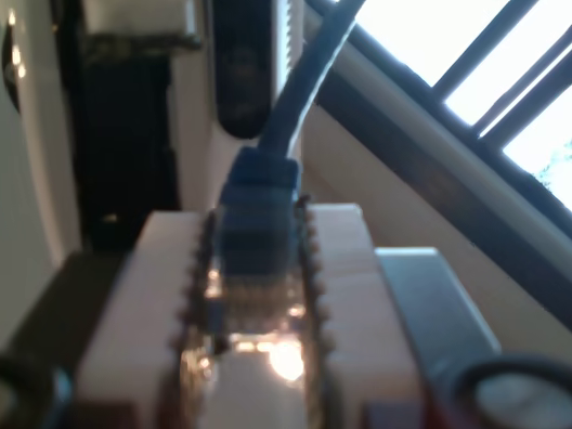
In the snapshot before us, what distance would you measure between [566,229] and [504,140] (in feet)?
1.325

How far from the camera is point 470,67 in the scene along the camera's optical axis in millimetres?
2520

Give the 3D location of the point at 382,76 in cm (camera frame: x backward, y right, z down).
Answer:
(-246.1, 35.6, -50.8)

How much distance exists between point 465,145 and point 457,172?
149mm

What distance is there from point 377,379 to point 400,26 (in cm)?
258.3

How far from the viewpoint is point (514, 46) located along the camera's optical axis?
98.53 inches

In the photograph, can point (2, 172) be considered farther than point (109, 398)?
Yes

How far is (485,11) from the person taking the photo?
97.84 inches

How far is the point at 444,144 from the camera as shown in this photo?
95.40 inches

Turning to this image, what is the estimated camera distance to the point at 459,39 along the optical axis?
251.2 cm

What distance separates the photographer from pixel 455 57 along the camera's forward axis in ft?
8.298

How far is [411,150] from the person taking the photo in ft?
8.091

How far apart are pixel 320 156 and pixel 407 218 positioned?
1.378 feet

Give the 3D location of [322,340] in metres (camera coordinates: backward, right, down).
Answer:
(-0.074, 0.004, 0.014)

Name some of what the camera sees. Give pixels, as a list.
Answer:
- cord (315, 63)

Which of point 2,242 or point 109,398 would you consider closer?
point 109,398

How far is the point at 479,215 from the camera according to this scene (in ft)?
8.090
